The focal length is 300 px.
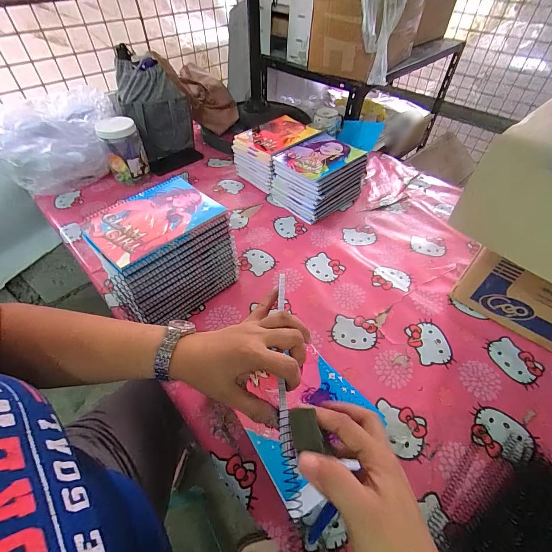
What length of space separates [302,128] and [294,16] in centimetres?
47.3

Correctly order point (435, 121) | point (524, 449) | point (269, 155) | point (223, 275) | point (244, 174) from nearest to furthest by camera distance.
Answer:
1. point (524, 449)
2. point (223, 275)
3. point (269, 155)
4. point (244, 174)
5. point (435, 121)

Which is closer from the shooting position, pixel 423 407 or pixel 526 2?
pixel 423 407

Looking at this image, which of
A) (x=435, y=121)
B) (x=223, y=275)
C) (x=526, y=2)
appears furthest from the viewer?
(x=435, y=121)

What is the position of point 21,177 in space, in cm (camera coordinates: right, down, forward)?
(-64.3, -24.9, 76.3)

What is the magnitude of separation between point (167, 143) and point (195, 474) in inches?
41.96

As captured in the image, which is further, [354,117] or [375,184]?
[354,117]

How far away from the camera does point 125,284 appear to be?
0.441 meters

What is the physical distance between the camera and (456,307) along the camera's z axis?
59.1cm

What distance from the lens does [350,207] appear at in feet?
2.641

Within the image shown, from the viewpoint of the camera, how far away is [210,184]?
870 millimetres

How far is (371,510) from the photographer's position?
0.196 metres

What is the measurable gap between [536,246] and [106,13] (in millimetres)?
1198

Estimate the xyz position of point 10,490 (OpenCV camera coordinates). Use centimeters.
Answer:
(-16.9, 13.7, 19.3)

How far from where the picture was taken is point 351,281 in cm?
63.7

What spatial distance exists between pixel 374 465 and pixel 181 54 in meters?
1.287

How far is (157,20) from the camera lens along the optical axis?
93.7 centimetres

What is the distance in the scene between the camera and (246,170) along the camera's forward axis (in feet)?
2.823

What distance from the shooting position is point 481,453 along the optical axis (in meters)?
0.426

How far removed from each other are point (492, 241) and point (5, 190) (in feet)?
3.610

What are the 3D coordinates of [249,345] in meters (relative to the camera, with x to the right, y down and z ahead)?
(-0.025, 0.067, 0.289)

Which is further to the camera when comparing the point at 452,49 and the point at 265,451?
the point at 452,49
